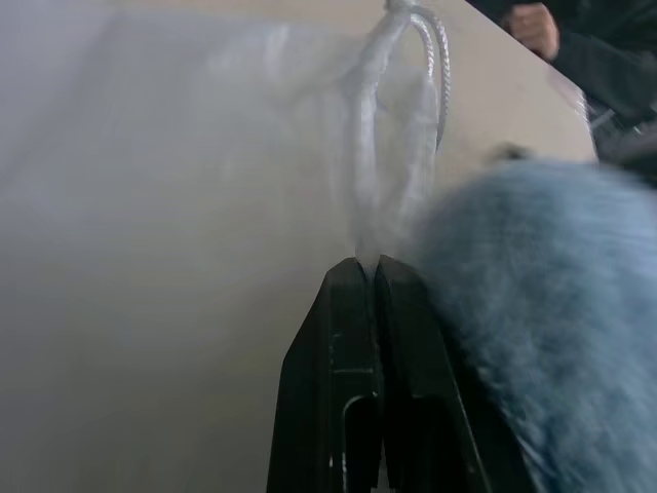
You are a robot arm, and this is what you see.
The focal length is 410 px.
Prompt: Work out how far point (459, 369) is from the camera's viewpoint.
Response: 5.9 cm.

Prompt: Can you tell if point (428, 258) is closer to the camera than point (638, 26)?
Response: Yes.

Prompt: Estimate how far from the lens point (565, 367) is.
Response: 5.3 cm.

